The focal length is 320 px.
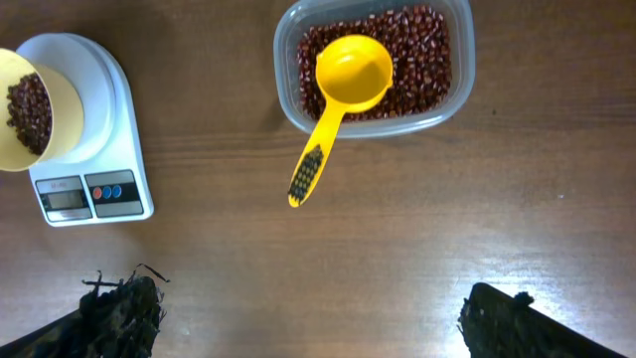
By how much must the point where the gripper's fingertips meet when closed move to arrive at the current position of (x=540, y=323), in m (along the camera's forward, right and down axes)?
(-0.027, 0.048, -0.004)

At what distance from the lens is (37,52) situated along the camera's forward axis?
355 millimetres

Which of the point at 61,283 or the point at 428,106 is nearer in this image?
the point at 428,106

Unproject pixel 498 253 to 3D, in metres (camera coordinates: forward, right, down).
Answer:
(0.332, 0.190, 0.077)

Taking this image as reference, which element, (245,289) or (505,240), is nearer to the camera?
(505,240)

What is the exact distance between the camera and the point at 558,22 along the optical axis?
298 mm

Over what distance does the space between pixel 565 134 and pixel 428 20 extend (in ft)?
0.57

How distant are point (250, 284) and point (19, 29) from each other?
43.2 cm

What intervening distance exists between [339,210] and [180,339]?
0.897ft

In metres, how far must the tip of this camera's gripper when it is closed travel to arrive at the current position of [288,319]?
0.32

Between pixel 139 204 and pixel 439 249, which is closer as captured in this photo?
pixel 439 249

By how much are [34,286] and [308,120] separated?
0.47 meters

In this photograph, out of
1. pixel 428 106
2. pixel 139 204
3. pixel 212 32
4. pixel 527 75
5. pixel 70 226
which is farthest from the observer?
pixel 70 226

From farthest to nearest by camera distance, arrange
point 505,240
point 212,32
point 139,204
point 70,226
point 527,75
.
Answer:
1. point 70,226
2. point 139,204
3. point 212,32
4. point 505,240
5. point 527,75

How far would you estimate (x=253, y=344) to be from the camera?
398mm

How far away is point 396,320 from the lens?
1.182 ft

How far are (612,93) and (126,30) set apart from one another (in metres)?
0.51

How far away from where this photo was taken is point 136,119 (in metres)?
0.39

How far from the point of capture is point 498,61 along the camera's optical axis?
1.020ft

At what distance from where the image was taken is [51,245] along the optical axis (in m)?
0.43

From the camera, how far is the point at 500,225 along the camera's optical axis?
1.077 feet

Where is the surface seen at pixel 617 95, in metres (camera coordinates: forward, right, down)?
(0.296, 0.280, -0.077)

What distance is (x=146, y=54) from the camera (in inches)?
14.81

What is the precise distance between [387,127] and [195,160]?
23.2 cm

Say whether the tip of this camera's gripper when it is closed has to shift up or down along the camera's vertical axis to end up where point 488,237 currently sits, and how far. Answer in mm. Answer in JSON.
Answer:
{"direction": "down", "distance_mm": 26}

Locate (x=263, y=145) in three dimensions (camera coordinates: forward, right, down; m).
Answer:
(0.363, -0.058, -0.037)

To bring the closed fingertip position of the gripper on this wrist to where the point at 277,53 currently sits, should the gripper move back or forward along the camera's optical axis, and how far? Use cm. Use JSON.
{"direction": "forward", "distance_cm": 17.9}
